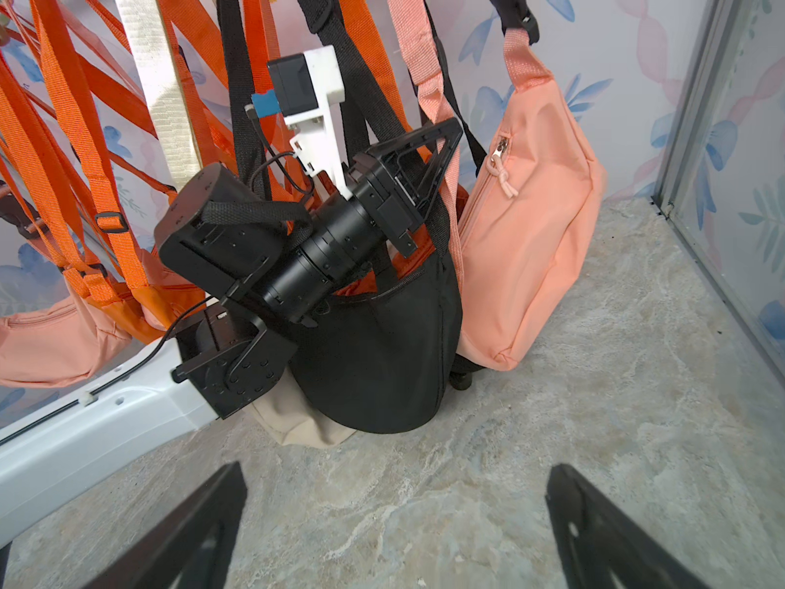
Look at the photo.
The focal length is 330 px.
**What planar move lines the claw up with the zipper at <492, 173>, no forward motion? A rough figure will do.**
right 92 mm; up 41 mm

**How far does the TCP still need to travel forward to reach the level of the zipper at <492, 173>? A rough figure will do.**
297 mm

